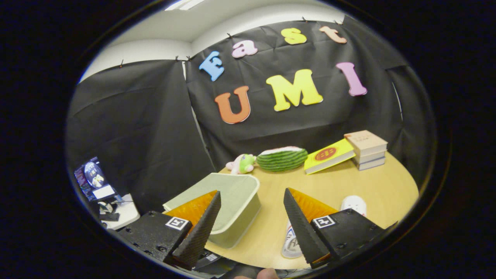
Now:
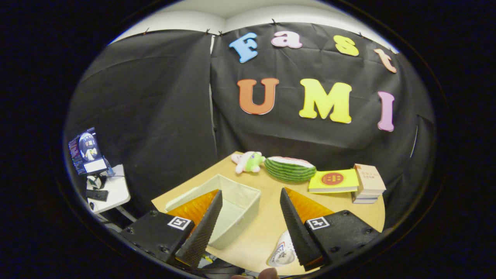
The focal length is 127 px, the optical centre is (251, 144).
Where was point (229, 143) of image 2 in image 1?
[224, 158]
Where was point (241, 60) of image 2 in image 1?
[213, 79]
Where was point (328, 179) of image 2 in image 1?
[321, 156]
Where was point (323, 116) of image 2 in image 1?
[296, 104]
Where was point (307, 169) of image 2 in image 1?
[296, 153]
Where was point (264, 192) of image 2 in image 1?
[262, 186]
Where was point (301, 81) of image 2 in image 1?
[267, 81]
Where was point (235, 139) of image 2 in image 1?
[228, 152]
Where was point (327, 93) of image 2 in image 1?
[292, 83]
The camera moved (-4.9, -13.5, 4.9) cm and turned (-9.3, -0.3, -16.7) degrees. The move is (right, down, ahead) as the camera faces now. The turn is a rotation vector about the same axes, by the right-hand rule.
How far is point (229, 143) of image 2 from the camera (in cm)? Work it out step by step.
Same point in image 1: (224, 158)
Lens distortion: small
Corrected for the turn = (224, 158) rotated by (9.3, 0.3, 16.7) degrees = (225, 129)
Disparity in y = 129 - 143 = -14 px
Pixels from centre = 129 - 144 = -15 px
Depth = (focal length · move down - pixels from centre · move ahead) / disparity = (127 · (-13.5) - (-15) · 4.9) / (-14) = (-1714.5 - (-73.5)) / (-14) = -1641 / (-14) = 117.2 cm
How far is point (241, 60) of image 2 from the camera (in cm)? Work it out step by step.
Same point in image 1: (213, 79)
Lens distortion: too large to triangulate
Depth ≈ 85.6 cm
